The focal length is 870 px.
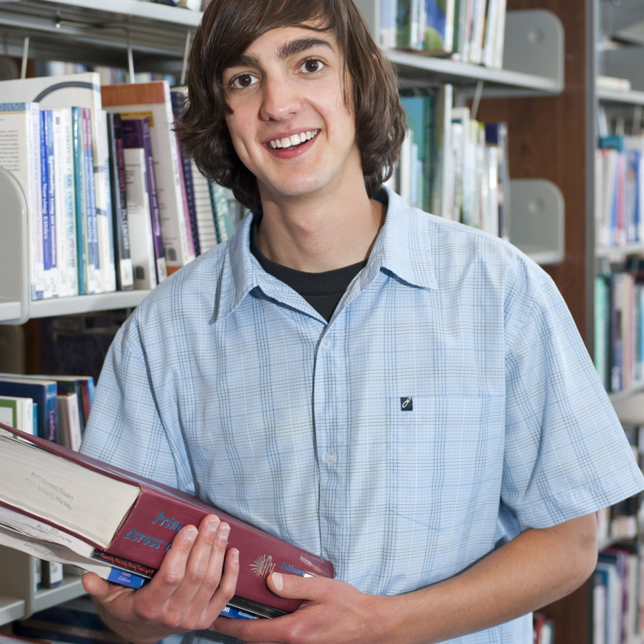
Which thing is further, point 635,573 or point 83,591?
point 635,573

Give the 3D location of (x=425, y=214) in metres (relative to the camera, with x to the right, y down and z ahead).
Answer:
(0.15, -0.15, 1.23)

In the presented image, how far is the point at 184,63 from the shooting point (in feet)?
5.40

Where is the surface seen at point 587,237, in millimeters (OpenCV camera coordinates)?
(727, -231, 2401)

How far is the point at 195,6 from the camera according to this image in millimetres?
1517

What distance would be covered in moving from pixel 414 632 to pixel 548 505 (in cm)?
23

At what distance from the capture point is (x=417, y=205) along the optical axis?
2.02 metres

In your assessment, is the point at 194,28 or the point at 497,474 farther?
the point at 194,28

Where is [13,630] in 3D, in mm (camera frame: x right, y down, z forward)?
(-564, 564, 1585)

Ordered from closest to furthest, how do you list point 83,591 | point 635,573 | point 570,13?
1. point 83,591
2. point 570,13
3. point 635,573

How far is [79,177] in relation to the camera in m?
1.36

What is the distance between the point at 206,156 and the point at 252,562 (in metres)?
0.65

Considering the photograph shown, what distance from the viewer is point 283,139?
1.16m

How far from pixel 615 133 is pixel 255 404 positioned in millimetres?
2708

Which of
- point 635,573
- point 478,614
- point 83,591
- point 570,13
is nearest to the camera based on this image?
point 478,614

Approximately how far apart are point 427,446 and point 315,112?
18.6 inches

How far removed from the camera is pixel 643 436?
2804 mm

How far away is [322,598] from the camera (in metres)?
1.01

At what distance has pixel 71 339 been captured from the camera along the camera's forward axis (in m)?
1.63

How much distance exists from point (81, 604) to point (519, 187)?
62.7 inches

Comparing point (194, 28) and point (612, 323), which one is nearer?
point (194, 28)

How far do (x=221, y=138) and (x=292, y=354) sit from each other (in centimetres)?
39

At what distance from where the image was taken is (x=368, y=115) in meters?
1.28
